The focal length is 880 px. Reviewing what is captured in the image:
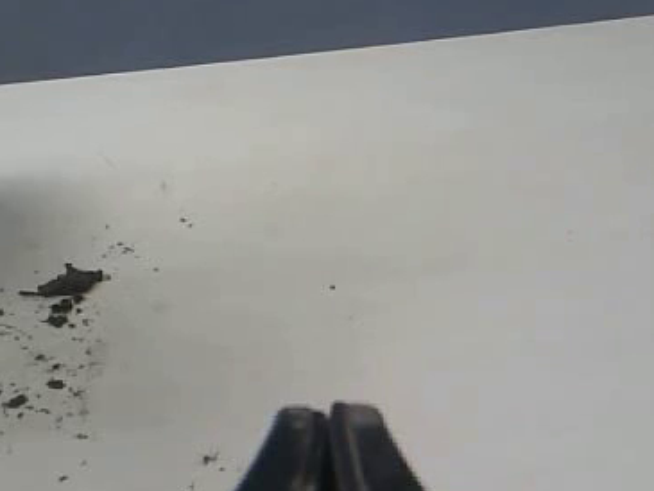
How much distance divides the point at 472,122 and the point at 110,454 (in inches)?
12.56

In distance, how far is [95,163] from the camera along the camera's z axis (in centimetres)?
56.1

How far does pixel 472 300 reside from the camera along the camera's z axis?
42.4 centimetres

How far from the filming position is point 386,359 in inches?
15.57

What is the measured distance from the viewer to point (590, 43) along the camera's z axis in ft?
2.128

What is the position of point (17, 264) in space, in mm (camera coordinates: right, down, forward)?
(-166, 10, 476)

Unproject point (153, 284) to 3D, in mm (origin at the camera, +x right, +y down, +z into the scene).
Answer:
(-89, 20, 454)

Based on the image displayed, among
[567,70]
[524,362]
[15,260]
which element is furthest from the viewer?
[567,70]

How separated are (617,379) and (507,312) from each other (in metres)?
0.060

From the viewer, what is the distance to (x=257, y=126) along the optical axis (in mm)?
585

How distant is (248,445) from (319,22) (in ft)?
1.788

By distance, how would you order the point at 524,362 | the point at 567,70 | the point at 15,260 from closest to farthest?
the point at 524,362, the point at 15,260, the point at 567,70

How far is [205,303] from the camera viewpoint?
1.435 feet

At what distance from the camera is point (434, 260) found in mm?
451

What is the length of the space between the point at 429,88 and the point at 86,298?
287 millimetres

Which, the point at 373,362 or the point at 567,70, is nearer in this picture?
the point at 373,362

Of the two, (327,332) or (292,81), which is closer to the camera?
(327,332)

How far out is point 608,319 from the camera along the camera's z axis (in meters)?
0.405

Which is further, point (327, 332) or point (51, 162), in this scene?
point (51, 162)

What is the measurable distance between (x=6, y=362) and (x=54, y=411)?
4.5cm

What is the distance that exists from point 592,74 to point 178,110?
0.945 ft

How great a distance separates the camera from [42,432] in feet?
1.232

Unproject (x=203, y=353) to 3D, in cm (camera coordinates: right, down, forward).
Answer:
(-5.7, 5.0, 40.7)
